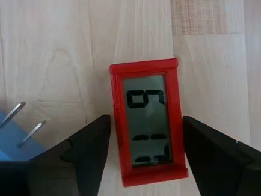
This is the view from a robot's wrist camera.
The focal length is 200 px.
Determine how far the end effector tips are from the red clock located at (152, 124).
Answer: 0.6 inches
